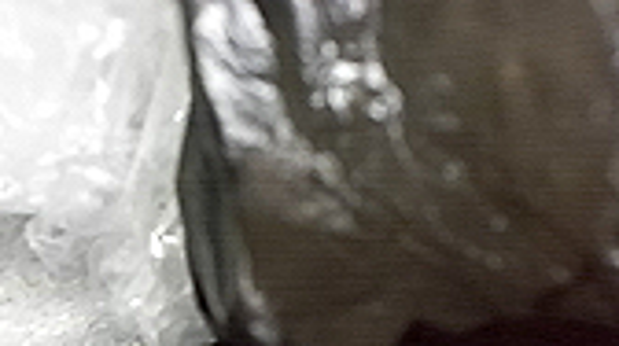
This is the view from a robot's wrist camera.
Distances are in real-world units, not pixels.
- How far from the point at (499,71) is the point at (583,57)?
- about 0.8 inches
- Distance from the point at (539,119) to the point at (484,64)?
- about 0.8 inches
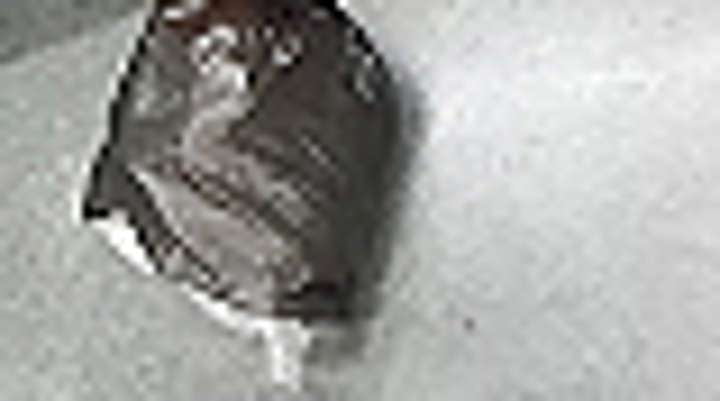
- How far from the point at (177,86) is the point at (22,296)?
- about 19.0 inches
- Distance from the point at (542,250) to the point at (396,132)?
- about 7.3 inches
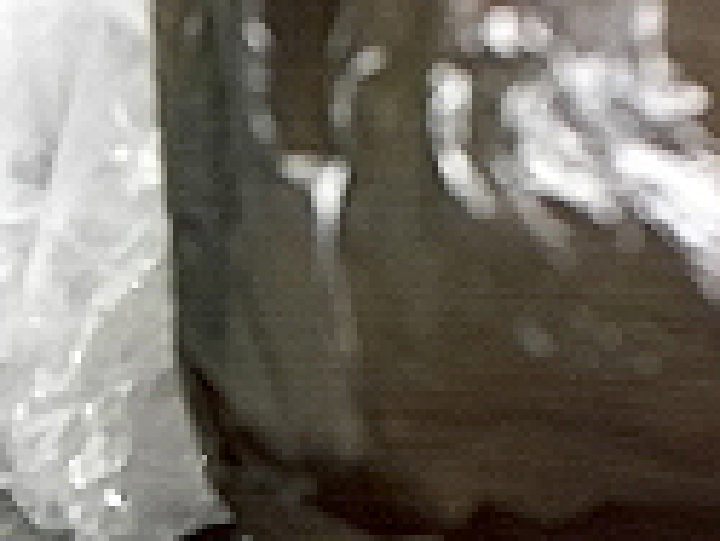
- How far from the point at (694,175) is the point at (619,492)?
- about 1.7 inches
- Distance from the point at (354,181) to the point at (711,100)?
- about 1.9 inches
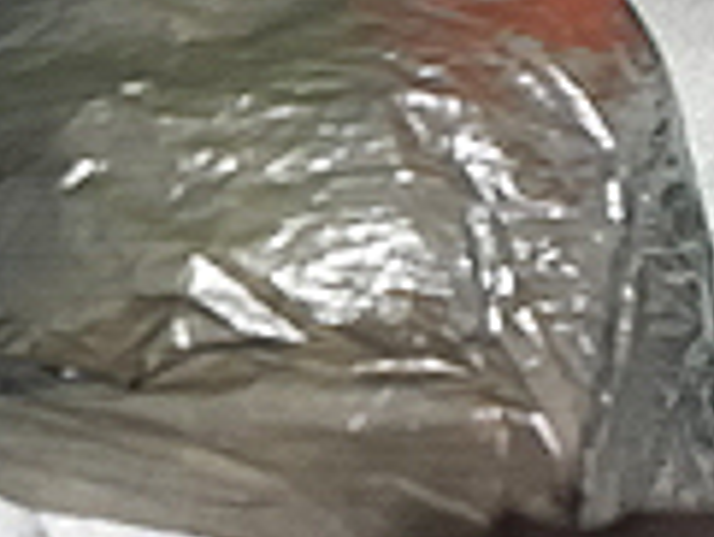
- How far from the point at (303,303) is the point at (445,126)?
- about 2.3 inches
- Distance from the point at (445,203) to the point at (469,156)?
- about 0.6 inches
